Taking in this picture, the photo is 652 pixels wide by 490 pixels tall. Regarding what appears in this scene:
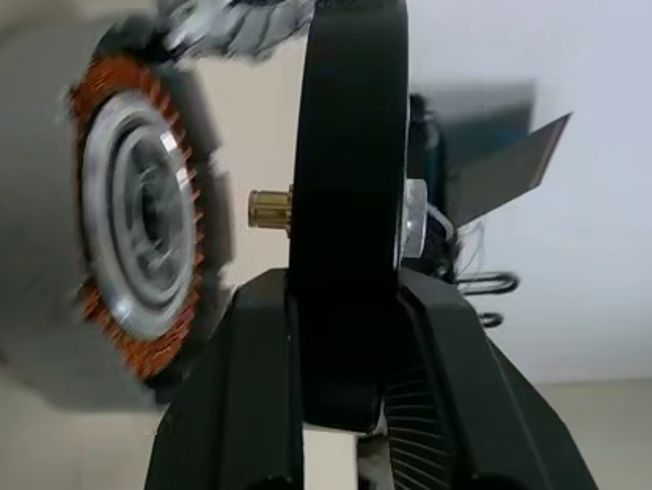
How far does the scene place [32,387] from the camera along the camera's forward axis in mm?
131

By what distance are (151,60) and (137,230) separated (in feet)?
0.16

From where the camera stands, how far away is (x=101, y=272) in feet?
0.38

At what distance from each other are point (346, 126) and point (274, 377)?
37 millimetres

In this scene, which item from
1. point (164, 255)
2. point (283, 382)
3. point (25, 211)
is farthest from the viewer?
point (164, 255)

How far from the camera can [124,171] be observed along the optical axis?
0.426 ft

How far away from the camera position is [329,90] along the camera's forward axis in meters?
0.09

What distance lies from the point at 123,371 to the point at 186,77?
8.5 cm

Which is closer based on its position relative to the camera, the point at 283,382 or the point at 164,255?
the point at 283,382

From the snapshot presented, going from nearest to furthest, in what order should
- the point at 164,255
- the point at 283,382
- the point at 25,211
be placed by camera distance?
the point at 283,382, the point at 25,211, the point at 164,255

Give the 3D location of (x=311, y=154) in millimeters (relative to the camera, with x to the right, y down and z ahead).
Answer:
(-2, -13, 86)

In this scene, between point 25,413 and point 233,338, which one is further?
point 25,413

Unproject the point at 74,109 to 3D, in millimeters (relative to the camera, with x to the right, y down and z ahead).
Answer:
(-48, -26, 113)

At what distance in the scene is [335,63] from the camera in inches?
3.52

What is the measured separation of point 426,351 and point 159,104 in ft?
0.36

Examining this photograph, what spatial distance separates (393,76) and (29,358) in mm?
86

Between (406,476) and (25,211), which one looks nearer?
(406,476)

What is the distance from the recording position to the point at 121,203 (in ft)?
0.42

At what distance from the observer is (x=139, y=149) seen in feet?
0.46

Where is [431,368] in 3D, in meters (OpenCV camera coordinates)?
(0.011, 0.014, 0.069)

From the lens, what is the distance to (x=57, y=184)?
4.00 inches

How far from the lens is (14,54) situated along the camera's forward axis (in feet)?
0.37
